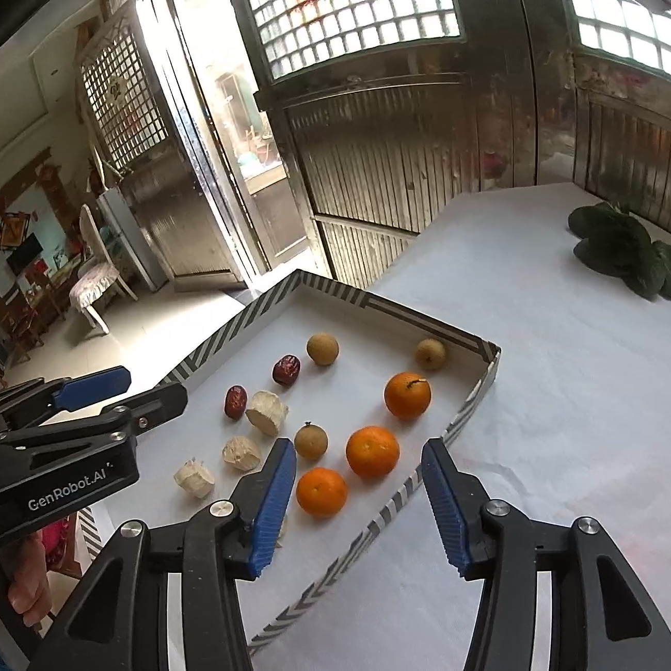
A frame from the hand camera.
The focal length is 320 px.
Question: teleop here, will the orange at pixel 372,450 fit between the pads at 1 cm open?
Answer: No.

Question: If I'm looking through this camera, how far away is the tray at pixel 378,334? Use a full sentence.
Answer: In camera coordinates, the tray at pixel 378,334 has a depth of 28.2 cm.

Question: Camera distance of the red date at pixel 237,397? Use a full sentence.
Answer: In this image, the depth of the red date at pixel 237,397 is roughly 25.3 cm.

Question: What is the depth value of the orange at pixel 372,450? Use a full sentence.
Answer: Seen from the camera, the orange at pixel 372,450 lies at a depth of 18.6 cm.

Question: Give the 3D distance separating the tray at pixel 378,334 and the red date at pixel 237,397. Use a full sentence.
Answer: The estimated distance from the red date at pixel 237,397 to the tray at pixel 378,334 is 13.3 cm.

